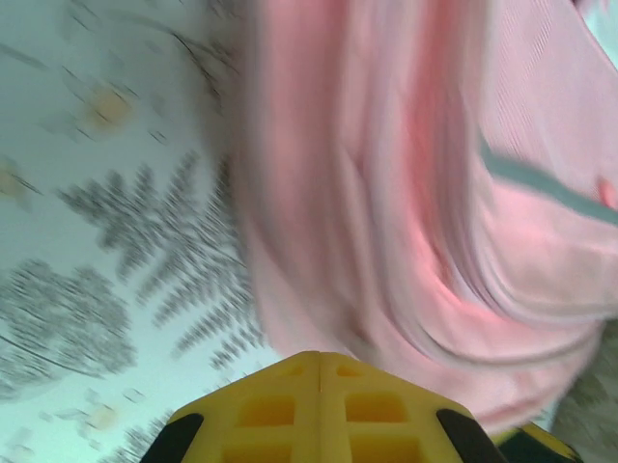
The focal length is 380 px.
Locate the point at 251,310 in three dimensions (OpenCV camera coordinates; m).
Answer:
(-0.031, 0.040, 0.193)

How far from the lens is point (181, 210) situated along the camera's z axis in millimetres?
162

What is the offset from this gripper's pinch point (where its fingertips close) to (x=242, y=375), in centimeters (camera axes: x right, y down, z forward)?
(-3.8, 4.0, 10.1)

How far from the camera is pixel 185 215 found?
0.164m

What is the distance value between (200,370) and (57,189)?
0.100 m

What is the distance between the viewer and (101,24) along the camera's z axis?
134 mm

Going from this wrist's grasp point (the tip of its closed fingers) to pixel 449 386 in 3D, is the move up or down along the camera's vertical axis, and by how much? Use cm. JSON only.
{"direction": "down", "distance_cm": 3.9}

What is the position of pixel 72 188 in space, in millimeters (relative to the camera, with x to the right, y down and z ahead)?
(-86, -16, 134)

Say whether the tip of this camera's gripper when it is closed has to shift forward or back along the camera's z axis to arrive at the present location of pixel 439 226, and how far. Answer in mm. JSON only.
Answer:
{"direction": "forward", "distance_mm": 51}

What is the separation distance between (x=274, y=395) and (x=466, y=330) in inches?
4.75

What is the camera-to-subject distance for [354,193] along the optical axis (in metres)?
0.135

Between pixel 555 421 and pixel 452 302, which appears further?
pixel 555 421

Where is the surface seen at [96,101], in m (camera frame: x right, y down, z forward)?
(-0.079, -0.048, 0.136)

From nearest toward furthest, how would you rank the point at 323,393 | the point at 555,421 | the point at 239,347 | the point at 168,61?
1. the point at 323,393
2. the point at 168,61
3. the point at 239,347
4. the point at 555,421

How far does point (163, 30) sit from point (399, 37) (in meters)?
0.093

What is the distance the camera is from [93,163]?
0.137 m

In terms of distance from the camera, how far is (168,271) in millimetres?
161

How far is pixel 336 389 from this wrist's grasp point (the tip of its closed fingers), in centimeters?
2.4

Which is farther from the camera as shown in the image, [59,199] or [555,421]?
[555,421]

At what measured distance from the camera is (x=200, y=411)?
2.52 inches

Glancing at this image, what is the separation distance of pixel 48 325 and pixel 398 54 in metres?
0.155

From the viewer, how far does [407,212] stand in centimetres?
13.9

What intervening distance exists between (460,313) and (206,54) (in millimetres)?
156

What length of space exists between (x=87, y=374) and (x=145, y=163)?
86 millimetres

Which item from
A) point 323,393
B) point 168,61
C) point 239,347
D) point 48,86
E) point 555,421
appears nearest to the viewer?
point 323,393

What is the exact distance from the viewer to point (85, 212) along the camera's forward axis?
13.8 centimetres

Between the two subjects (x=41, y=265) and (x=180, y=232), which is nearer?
(x=41, y=265)
